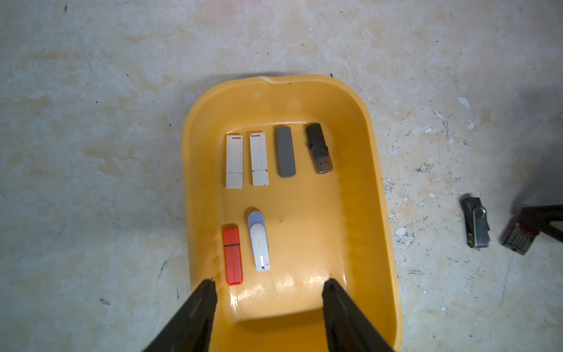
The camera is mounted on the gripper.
Query: Figure out whether the yellow tray at x=325, y=213 lies left or right of the hand. Answer in a sentence.
Result: The lateral correction needed for the yellow tray at x=325, y=213 is to the right.
Query: Figure out whether the red drive at x=231, y=242 lies left or right of the hand. Answer in a sentence.
Result: The lateral correction needed for the red drive at x=231, y=242 is to the left.
Query: How far is the yellow tray at x=325, y=213 beyond where the jaws currently end, along the gripper axis? Answer in a sentence.
Result: Along the gripper's pointing direction, the yellow tray at x=325, y=213 lies ahead of the fingertips by 12.2 cm.
